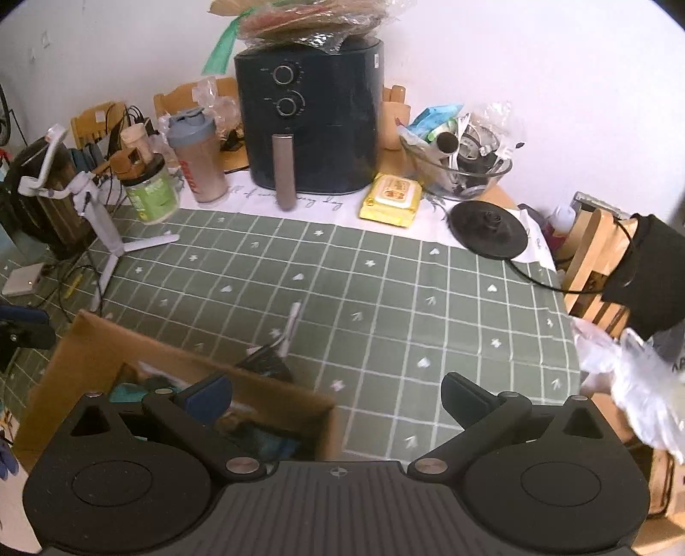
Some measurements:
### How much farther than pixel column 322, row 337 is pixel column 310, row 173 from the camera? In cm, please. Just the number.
13.4

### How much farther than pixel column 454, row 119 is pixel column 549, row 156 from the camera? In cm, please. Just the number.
20.9

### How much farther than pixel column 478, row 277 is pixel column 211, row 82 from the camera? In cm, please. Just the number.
19.5

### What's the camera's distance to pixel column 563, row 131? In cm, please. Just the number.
59.4

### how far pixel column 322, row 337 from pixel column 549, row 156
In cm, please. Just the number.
77.3

